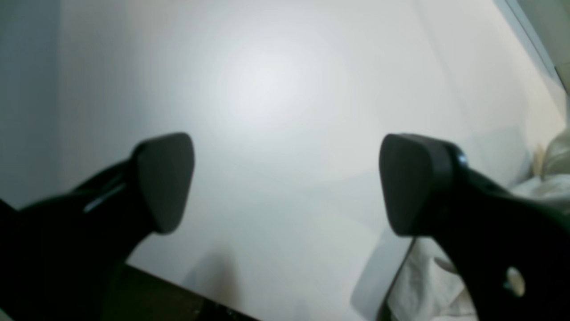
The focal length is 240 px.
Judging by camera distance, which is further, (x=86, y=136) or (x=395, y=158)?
(x=86, y=136)

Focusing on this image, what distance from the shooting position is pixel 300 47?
264mm

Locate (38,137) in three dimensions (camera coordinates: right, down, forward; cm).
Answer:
(-17.5, -1.8, 16.5)

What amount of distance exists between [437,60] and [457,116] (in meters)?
0.089

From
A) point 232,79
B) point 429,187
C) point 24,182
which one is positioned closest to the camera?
point 429,187

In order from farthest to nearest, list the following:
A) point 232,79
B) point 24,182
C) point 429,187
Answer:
point 232,79 > point 24,182 > point 429,187

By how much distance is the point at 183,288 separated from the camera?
0.193 m

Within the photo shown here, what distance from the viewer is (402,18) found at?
34.0 cm

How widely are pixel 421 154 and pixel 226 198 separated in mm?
176

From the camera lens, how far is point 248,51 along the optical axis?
0.238 meters

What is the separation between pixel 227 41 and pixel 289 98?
80 mm

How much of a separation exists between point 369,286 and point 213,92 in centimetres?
26.0

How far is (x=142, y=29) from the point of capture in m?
0.201

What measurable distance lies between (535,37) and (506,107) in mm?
262

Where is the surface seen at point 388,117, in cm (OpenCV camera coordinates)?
(12.6, -5.9, 30.8)

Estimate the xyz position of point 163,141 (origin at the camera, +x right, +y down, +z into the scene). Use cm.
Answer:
(-4.0, -0.7, 7.7)

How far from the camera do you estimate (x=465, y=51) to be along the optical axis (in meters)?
0.396

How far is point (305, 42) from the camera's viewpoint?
26.8cm

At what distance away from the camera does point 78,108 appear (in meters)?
0.177

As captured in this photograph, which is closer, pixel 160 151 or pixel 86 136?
pixel 160 151

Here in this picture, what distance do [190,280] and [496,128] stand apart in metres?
0.507

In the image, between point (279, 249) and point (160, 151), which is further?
point (279, 249)

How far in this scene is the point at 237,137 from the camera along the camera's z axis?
0.225m
